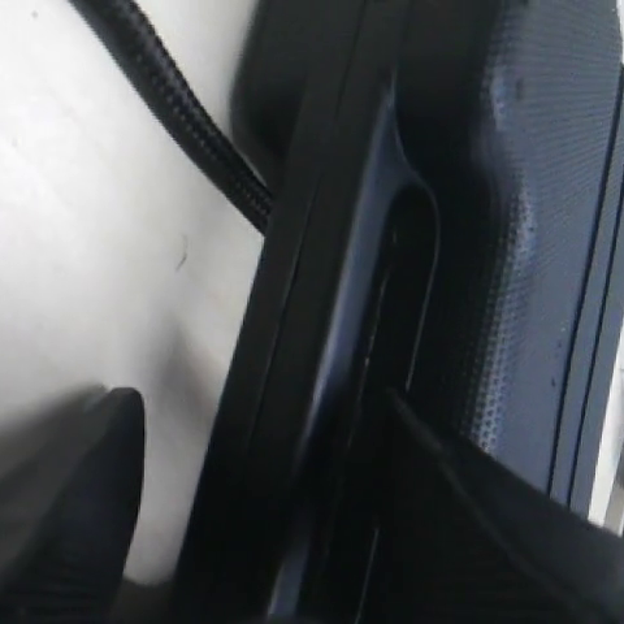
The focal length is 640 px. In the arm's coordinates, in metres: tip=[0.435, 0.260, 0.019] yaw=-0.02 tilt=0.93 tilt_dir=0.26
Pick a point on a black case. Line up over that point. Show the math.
Black case: at (445, 146)
Spot straight below the gripper: (253, 465)
Error right in the image ≈ 0.025 m
Error up in the image ≈ 0.061 m
Image right, in the arm's axes = (cos(yaw), sin(yaw)) = (cos(-0.02), sin(-0.02)) = (1.000, -0.020)
Image up, in the arm's axes = (-sin(yaw), cos(yaw)) = (0.020, 1.000)
Move = error right · image right + error up · image up = 0.025 · (1.000, -0.020) + 0.061 · (0.020, 1.000) = (0.026, 0.060) m
Goal = tip + move = (0.435, 0.260) + (0.026, 0.060) = (0.461, 0.320) m
Distance to move = √(0.026² + 0.060²) = 0.065 m
Already lined up (within 0.02 m)? 0.065 ≥ 0.02, so no
